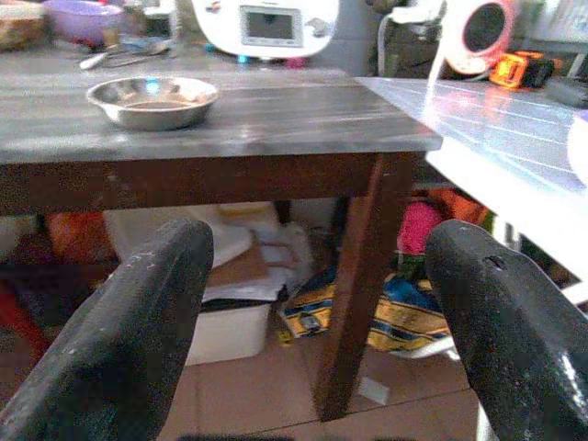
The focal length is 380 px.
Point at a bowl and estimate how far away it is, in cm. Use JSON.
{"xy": [163, 112], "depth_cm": 36.2}
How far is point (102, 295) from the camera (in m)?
0.07
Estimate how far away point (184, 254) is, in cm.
8.1
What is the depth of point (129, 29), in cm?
76.8
